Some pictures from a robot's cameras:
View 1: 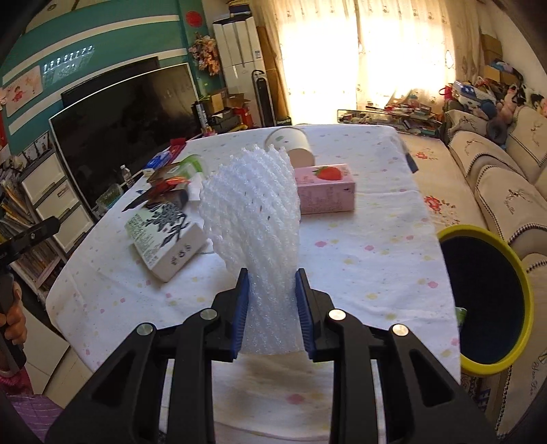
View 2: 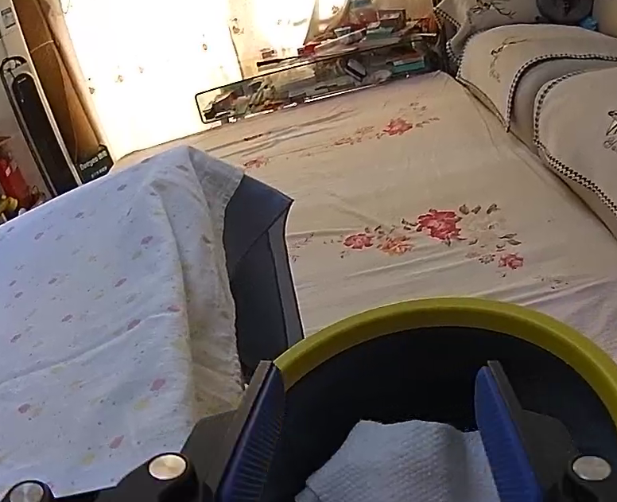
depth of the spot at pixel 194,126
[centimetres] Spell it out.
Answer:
Two hundred eighty-six centimetres
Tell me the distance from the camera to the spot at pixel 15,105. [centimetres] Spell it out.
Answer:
Two hundred ten centimetres
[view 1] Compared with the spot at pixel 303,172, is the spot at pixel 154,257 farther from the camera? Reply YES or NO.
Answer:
NO
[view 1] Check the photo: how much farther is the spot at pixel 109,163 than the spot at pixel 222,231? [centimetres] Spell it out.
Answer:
One hundred fourteen centimetres
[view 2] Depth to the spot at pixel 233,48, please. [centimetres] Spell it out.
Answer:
Two hundred sixty-five centimetres
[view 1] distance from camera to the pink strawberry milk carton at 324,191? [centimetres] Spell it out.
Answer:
Twenty-two centimetres
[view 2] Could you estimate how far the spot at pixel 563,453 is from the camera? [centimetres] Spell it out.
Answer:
Eight centimetres
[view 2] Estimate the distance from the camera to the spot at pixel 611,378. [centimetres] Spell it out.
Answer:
Twenty-two centimetres
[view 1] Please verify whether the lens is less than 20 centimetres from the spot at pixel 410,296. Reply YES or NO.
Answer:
YES
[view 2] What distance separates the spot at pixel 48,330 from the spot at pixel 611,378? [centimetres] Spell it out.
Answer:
Thirty-seven centimetres
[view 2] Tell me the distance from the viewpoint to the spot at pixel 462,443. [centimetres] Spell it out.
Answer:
Twenty-nine centimetres
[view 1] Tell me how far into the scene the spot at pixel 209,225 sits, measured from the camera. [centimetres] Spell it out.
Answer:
Fourteen centimetres
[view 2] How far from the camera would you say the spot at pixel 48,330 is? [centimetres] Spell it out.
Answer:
Thirty-two centimetres
